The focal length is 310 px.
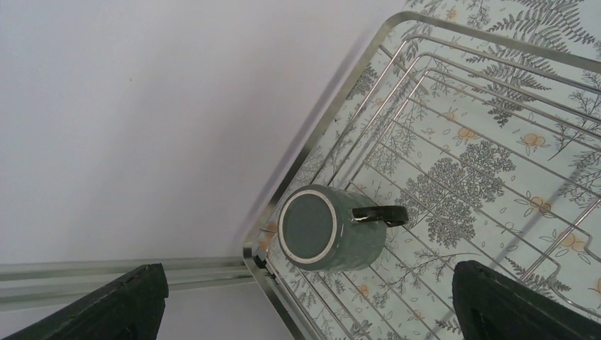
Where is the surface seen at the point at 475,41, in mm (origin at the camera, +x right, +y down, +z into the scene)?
(196, -144, 344)

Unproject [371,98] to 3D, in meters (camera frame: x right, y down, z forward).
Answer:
(0.095, -0.096, 0.416)

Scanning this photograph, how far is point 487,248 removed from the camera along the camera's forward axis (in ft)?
0.979

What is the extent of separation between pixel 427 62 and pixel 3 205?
18.01 inches

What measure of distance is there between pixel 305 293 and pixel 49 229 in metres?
0.304

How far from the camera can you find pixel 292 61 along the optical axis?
0.360 metres

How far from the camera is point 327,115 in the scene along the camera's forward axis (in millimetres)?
321

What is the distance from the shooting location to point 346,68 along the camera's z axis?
1.365 ft

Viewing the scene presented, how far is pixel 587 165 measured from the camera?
26.4 cm

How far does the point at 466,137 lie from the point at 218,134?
0.905 feet

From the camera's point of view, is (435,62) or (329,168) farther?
(329,168)

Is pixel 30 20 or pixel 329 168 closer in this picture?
pixel 30 20

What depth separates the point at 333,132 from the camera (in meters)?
0.446

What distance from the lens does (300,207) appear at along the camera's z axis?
30.9 centimetres

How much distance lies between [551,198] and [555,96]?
0.097m

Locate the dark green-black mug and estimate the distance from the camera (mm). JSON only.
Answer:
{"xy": [329, 229], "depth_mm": 283}

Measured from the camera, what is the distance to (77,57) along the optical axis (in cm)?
23.8

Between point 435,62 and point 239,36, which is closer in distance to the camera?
point 239,36
